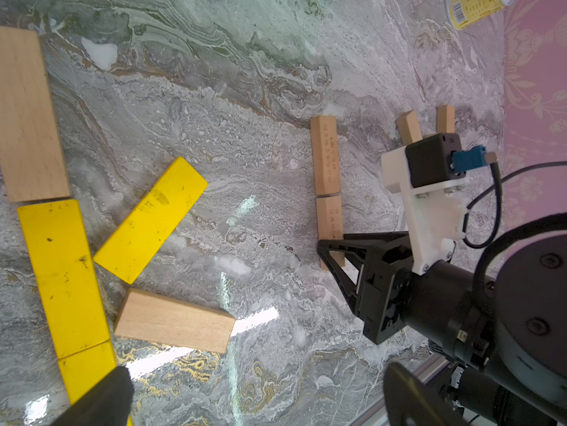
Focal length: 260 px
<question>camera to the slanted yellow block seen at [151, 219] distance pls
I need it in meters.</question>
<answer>around 0.186 meters</answer>
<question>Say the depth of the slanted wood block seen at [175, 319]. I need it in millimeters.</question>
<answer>around 198 millimeters</answer>
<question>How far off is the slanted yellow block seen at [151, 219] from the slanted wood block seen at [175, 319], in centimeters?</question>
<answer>around 7.4 centimeters</answer>
